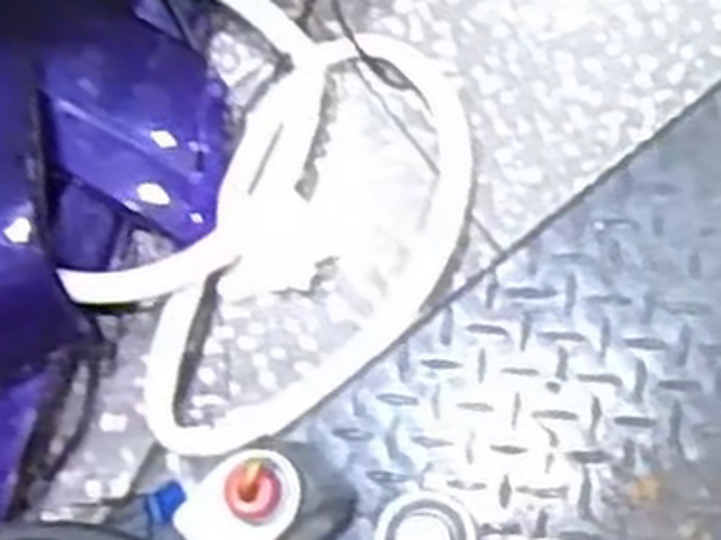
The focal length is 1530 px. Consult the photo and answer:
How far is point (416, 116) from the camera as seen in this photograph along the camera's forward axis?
146.8 cm

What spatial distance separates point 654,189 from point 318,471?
34.6cm

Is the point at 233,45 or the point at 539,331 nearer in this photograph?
the point at 539,331

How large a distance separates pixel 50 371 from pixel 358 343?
0.320 m

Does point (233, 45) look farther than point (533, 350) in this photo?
Yes

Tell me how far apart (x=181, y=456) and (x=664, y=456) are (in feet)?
1.717

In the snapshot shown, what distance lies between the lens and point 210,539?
1023 millimetres

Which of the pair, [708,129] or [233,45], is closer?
[708,129]

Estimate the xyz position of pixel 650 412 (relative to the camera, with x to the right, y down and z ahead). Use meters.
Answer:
(0.218, 0.107, 1.142)

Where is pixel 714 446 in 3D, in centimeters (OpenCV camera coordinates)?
(26.0, 13.0, 111.5)

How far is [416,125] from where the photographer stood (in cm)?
146.5

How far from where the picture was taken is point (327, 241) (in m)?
1.487

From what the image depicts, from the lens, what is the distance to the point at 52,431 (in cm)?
154.7

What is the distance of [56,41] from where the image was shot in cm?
154.9

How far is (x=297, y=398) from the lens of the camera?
1469 mm

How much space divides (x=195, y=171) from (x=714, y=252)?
57.4cm

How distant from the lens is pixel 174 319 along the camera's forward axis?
151.4 cm

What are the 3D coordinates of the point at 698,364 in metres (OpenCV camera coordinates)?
(0.254, 0.071, 1.139)

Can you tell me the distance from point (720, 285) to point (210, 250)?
0.566m

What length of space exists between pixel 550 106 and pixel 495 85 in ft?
0.191

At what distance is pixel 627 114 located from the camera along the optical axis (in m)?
1.407
